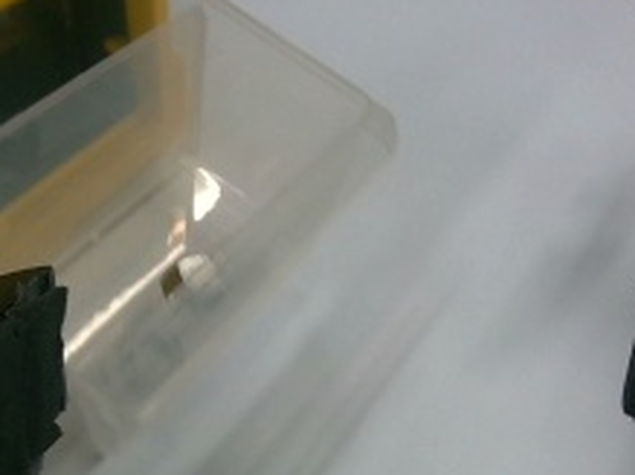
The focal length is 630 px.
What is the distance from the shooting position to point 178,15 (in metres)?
0.200

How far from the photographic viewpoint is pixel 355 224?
0.958 ft

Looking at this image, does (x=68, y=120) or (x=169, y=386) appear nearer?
(x=68, y=120)

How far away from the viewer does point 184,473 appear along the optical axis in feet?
0.712

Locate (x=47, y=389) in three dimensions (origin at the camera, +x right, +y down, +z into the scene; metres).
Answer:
(-0.037, 0.021, 0.082)

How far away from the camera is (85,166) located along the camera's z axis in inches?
8.31

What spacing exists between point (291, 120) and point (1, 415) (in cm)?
16.1

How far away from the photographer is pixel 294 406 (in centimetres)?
23.8

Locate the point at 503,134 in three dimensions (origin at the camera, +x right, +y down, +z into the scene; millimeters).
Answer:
(97, -54, 341)

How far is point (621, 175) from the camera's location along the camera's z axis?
33.8cm

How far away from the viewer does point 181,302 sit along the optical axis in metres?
0.143

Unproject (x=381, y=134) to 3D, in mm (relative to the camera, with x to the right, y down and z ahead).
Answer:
(18, -30, 188)

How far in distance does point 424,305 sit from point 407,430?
5.7cm

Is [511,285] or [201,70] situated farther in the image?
[511,285]

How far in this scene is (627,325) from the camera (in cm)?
28.5

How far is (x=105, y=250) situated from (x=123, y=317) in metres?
0.031

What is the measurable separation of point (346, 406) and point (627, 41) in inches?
12.06

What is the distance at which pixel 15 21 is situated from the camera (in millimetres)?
232

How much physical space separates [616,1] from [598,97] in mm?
100

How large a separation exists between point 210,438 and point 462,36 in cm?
27.8

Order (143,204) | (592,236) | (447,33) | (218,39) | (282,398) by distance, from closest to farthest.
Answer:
(218,39) < (282,398) < (143,204) < (592,236) < (447,33)

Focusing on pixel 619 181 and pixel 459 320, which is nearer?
pixel 459 320

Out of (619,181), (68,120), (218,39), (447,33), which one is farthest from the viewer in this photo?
(447,33)
